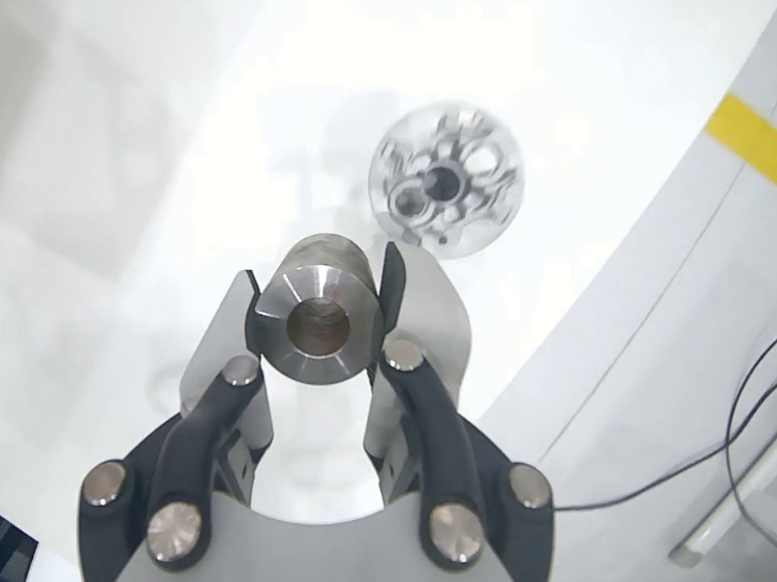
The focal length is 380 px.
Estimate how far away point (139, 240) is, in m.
0.216
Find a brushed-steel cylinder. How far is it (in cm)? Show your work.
Location: (321, 320)
Endpoints: (257, 323), (377, 297)
Span in pixels = √((377 - 257)² + (323 - 297)²) = 123 px
Physical span ≈ 3.5 cm
Depth = focal length × physical span / span in pixels = 380 × 3.5 / 123 = 10.8 cm
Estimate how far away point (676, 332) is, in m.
0.705
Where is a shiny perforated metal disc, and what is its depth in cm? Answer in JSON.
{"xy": [445, 188], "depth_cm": 13.6}
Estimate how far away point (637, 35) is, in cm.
17.9
